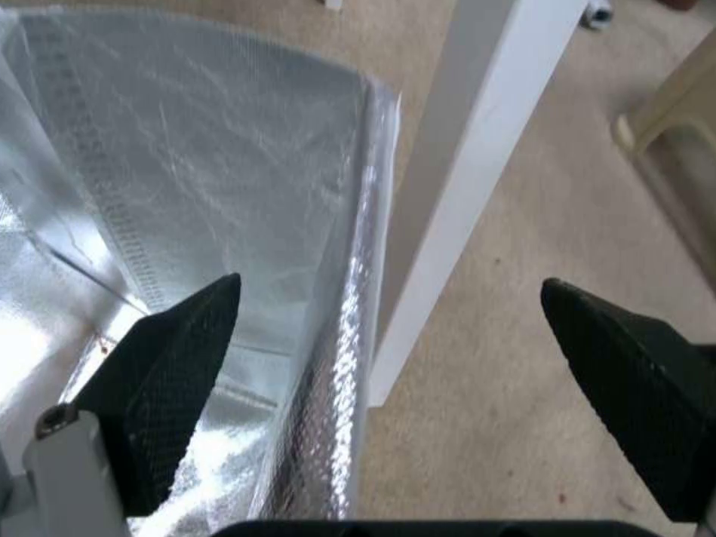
Question: the depth at pixel [546, 146] (mm)? Return JSON.
Answer: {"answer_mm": 562}

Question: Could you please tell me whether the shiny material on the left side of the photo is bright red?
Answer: No, the shiny material on the left is silver.

Question: Find the depth of pixel [469, 81]. Use mm. Return JSON.
Answer: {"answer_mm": 134}

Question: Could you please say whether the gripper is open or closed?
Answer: It is open.

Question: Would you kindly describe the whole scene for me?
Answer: The photo looks down at a beige, lightly speckled floor, with a shiny silver bag-like item filling the left side and a white post slanting beside it. Two dark gripper fingers reach in from the left and right. Part of a beige piece that looks like furniture is visible at the upper right.

Question: Taking depth into account, what's the distance between pixel [333, 26] and the white table leg at [478, 148] (mm)? Return JSON.
Answer: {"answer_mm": 549}

Question: I want to know how far the white table leg at [478, 148] is from the camera. Use mm. Return JSON.
Answer: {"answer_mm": 138}

